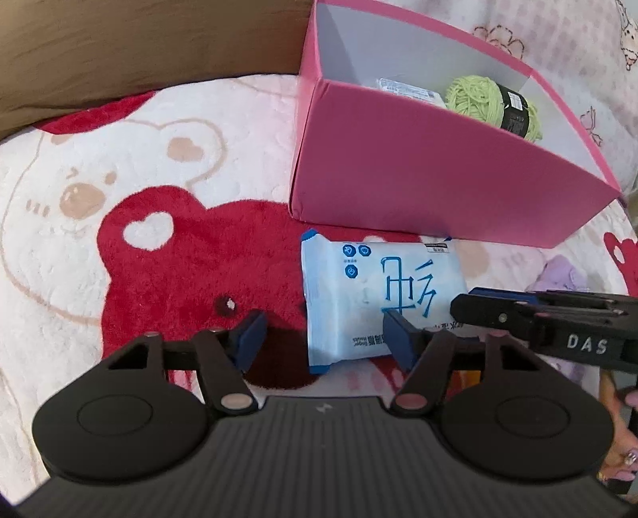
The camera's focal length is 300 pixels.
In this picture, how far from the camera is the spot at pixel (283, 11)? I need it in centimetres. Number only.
22.9
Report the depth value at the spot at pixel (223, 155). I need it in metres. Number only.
0.219
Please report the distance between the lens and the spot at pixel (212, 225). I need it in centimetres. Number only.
18.8
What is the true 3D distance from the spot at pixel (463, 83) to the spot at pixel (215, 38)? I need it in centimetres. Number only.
25.8
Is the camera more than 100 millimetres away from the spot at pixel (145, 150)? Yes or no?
Yes.
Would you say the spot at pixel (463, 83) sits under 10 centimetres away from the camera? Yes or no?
No.
